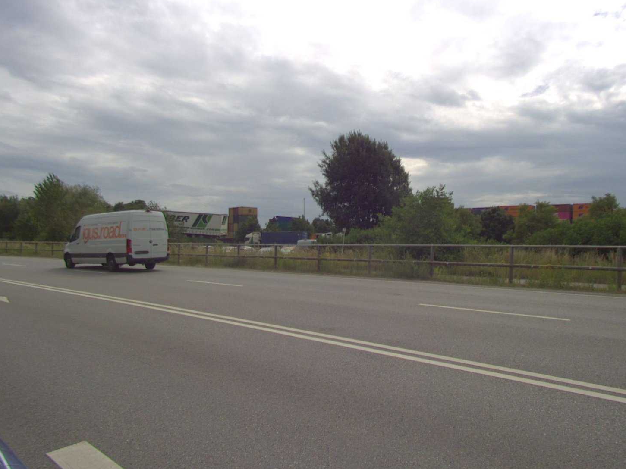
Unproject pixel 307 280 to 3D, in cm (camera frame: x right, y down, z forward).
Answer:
(-17, 156, 1492)

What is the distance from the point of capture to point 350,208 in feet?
144

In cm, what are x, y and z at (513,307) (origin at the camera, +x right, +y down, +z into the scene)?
(401, 143, 839)

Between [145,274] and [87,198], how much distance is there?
2526 inches

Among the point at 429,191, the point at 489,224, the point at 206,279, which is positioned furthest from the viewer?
the point at 489,224

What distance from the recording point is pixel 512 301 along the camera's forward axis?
30.1 ft

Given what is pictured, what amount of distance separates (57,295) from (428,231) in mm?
14025

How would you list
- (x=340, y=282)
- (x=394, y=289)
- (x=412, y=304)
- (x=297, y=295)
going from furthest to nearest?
1. (x=340, y=282)
2. (x=394, y=289)
3. (x=297, y=295)
4. (x=412, y=304)

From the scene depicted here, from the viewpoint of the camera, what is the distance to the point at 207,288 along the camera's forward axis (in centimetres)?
1304

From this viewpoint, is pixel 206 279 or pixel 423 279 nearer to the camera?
pixel 423 279

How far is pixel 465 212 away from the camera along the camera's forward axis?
37824 mm

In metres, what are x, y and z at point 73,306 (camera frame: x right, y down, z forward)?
(-5.26, 1.54, 9.80)

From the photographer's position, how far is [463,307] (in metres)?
8.77

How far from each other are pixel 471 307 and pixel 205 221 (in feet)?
199

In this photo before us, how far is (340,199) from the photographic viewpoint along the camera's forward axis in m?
44.5

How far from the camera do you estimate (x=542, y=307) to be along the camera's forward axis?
335 inches

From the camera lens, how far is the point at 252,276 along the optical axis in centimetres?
1693

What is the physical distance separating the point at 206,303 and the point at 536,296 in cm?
781

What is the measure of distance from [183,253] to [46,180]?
151 feet

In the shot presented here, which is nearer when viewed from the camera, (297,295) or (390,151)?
(297,295)

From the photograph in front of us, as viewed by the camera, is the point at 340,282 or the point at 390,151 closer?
the point at 340,282

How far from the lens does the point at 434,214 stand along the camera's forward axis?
65.1 feet

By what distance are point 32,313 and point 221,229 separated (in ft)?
189
